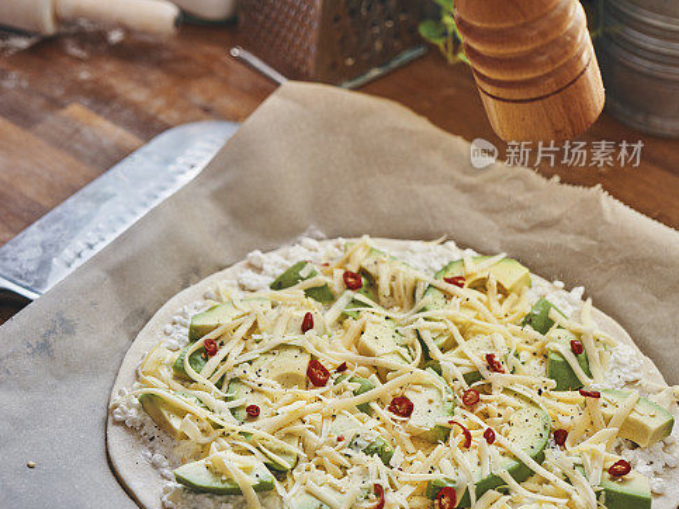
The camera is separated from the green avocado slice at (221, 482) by 80.3cm.
